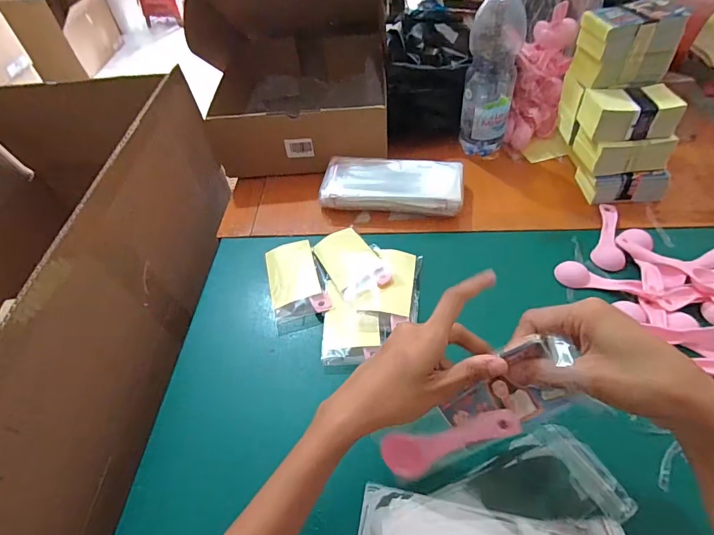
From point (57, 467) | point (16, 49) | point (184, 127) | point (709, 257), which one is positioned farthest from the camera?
point (16, 49)

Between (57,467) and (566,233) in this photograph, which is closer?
(57,467)

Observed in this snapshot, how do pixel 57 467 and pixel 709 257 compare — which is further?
pixel 709 257

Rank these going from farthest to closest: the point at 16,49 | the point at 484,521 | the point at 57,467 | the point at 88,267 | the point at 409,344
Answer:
the point at 16,49
the point at 88,267
the point at 57,467
the point at 484,521
the point at 409,344

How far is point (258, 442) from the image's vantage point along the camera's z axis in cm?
40.8

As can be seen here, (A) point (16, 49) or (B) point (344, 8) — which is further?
(A) point (16, 49)

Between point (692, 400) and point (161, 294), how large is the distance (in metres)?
0.516

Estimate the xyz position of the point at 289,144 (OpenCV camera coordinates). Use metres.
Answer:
(-0.099, -0.179, 0.574)

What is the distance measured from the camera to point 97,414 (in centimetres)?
39.5

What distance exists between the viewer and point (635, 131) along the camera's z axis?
484 millimetres

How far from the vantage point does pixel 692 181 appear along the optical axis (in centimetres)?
55.7

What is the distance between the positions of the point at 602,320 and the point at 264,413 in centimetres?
32.8

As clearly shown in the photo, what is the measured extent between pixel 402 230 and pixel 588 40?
0.326m

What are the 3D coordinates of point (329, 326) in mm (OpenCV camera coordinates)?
(-31, 65, 439)

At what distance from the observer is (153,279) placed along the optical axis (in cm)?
49.0

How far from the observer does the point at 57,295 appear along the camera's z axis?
0.352 metres

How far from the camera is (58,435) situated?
0.348 metres

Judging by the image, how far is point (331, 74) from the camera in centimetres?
72.5

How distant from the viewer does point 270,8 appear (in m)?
0.635

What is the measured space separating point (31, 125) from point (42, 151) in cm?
4.8

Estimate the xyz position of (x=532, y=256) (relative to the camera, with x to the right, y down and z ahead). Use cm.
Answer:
(21.8, -1.3, 49.4)

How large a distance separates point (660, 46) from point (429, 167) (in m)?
0.301

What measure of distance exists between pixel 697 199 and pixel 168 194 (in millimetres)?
715
